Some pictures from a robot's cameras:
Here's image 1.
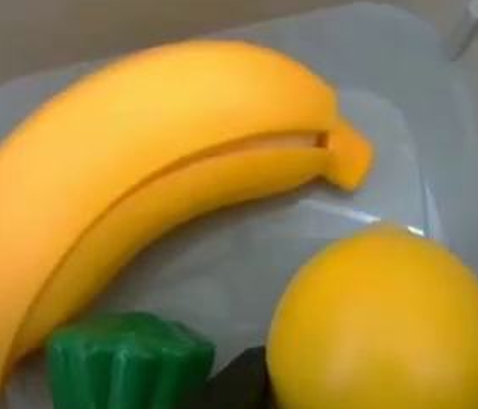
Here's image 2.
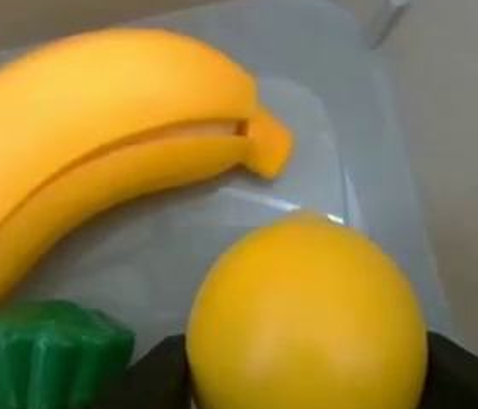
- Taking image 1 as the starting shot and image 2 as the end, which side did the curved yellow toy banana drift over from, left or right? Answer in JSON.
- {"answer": "right"}
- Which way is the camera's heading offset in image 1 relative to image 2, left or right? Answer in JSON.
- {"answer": "left"}
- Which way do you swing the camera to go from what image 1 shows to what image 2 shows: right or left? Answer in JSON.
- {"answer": "right"}
